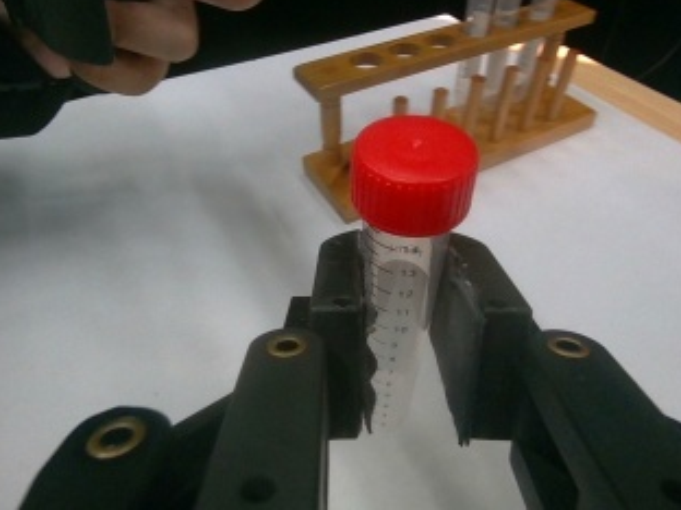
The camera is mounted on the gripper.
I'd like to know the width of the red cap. ~1.7 centimetres.
